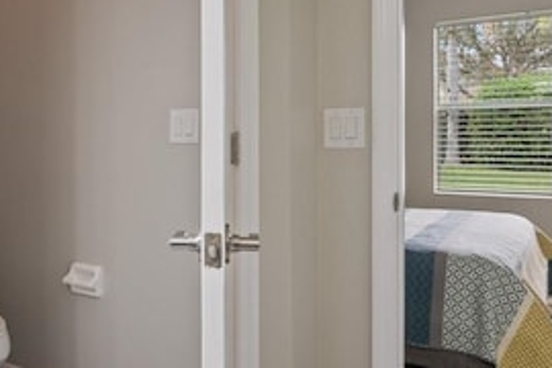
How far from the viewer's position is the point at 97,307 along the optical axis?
7.58 ft

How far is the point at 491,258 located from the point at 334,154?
1.23 m

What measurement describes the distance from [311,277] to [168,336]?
61 centimetres

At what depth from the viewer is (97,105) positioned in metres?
2.24

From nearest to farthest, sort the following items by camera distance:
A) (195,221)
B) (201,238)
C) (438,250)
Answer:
1. (201,238)
2. (195,221)
3. (438,250)

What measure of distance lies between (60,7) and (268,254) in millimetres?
1353

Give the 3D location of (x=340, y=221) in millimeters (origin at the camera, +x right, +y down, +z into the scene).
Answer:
(175, 110, 1931)

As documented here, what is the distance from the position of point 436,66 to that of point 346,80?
3998 mm

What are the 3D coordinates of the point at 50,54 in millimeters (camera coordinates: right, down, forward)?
(-915, -529, 2327)

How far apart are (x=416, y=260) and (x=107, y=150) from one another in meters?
1.47

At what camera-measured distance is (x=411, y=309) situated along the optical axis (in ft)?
9.58

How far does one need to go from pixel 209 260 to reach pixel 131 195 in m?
1.14

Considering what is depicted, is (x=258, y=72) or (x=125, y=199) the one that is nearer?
(x=258, y=72)

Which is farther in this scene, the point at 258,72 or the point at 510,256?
the point at 510,256

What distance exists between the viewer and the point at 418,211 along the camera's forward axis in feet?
13.3

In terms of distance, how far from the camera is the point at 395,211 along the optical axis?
6.16ft

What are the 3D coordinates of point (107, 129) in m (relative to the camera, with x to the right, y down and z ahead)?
(-0.64, -0.20, 2.23)

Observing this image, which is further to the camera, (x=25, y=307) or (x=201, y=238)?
(x=25, y=307)

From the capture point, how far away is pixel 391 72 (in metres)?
1.84

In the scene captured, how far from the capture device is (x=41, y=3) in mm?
2336

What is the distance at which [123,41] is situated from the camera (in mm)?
2178

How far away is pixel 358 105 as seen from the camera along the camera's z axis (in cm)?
189

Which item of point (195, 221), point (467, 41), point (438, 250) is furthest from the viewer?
point (467, 41)
